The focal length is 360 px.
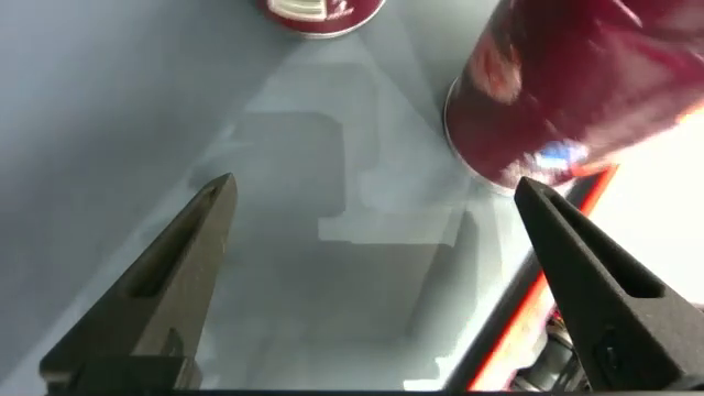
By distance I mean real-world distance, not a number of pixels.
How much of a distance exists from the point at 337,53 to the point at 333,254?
0.099 m

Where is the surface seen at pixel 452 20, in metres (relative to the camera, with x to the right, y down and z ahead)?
(0.052, -0.093, 0.180)

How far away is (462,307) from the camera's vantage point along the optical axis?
15.5 cm

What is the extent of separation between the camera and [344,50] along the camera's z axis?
0.582 ft

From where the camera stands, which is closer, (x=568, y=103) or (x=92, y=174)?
(x=568, y=103)

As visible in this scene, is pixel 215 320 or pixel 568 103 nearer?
pixel 568 103

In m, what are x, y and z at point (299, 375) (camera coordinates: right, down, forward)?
(-0.021, 0.072, 0.149)

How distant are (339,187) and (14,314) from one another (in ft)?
0.512

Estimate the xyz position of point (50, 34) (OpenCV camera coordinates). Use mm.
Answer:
(-167, -94, 195)

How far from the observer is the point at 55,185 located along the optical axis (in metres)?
0.171

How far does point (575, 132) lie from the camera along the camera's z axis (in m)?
0.107

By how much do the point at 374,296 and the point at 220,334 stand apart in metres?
0.068

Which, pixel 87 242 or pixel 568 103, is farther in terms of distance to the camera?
pixel 87 242

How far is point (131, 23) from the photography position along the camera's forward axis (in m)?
0.191

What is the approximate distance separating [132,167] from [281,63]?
0.088 m

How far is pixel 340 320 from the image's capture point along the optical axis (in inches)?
6.03

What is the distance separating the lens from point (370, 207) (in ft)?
0.533

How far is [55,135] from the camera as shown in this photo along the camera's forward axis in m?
0.177

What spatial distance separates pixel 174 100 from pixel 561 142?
17.2 centimetres

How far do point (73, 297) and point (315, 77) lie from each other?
150mm

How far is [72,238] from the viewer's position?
0.540 ft
